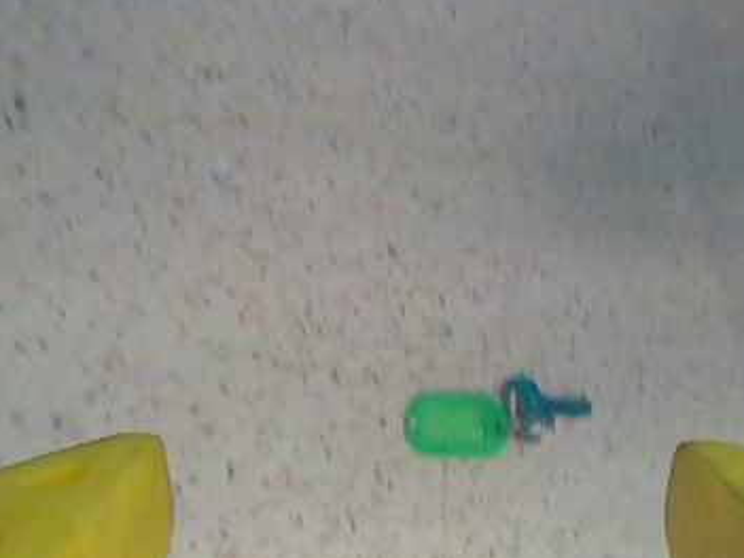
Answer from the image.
> The tag at (454, 425) — how far ahead of the fingertips along the approach axis? (in cm)
16.3 centimeters.
> The tag at (454, 425) is on the left or the right of the end effector?
Right.
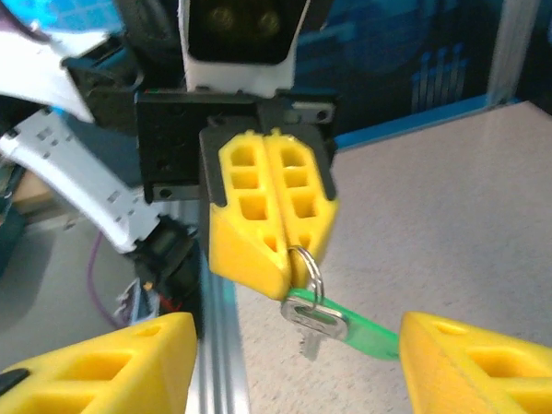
> The key at (331, 324) — how far ahead of the fingertips along the approach axis? (in cm)
2.1 centimeters.
> The key at (331, 324) is on the left or the right of the end effector?
Right.
